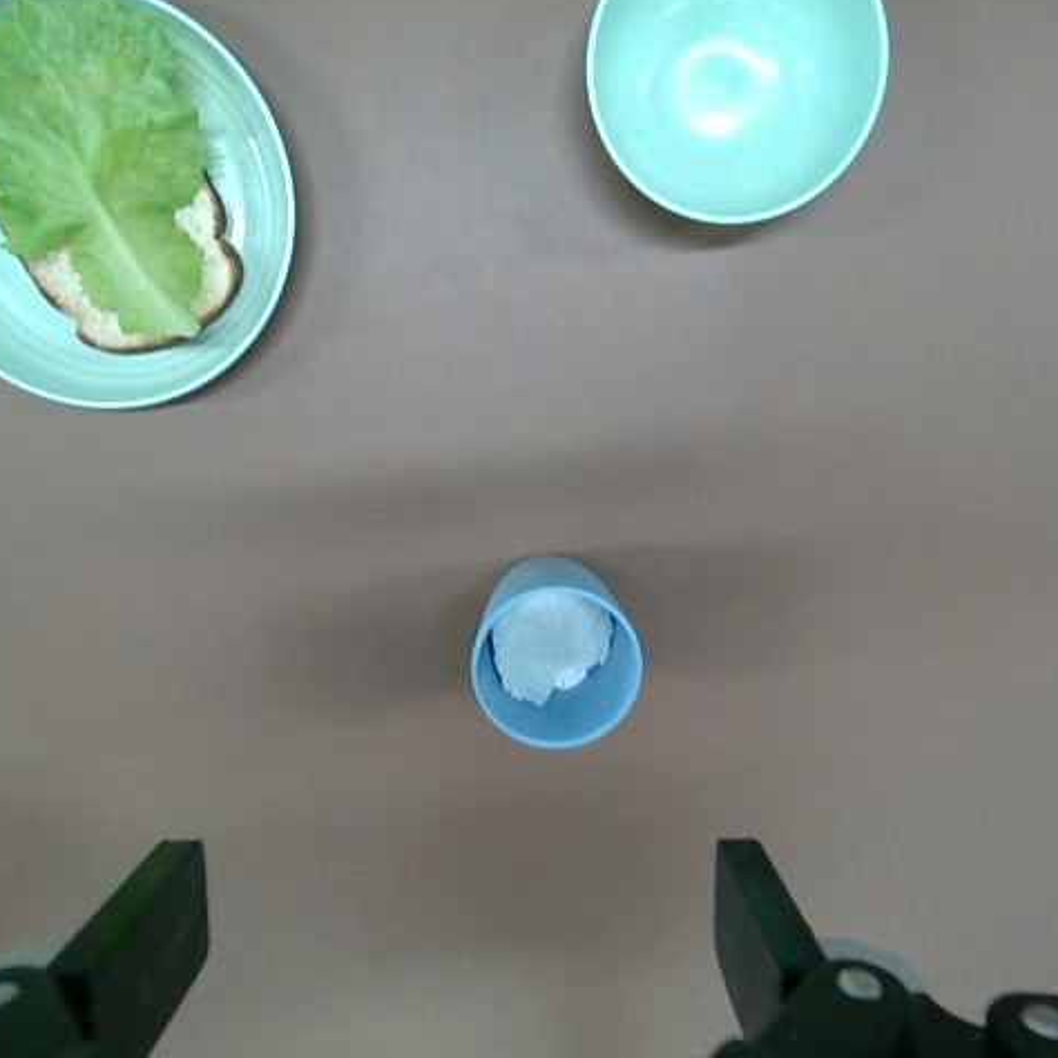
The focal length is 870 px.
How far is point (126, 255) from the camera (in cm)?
41.5
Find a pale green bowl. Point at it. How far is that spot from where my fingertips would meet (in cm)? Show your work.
Where the fingertips would meet: pixel (463, 859), depth ≈ 16.4 cm
Pale green bowl: pixel (737, 97), depth ≈ 42.5 cm
Ahead = object depth − fingertip depth = 42.5 − 16.4 = 26.1 cm
Right of the fingertips ≈ 11.9 cm
Down from the fingertips ≈ -27.7 cm
Distance = √(ahead² + right² + down²) = √(26.1² + 11.9² + (-27.7)²) = 39.9 cm
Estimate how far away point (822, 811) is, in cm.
53.0
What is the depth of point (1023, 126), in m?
0.439
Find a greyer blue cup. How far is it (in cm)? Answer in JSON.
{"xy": [583, 713], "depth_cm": 43.2}
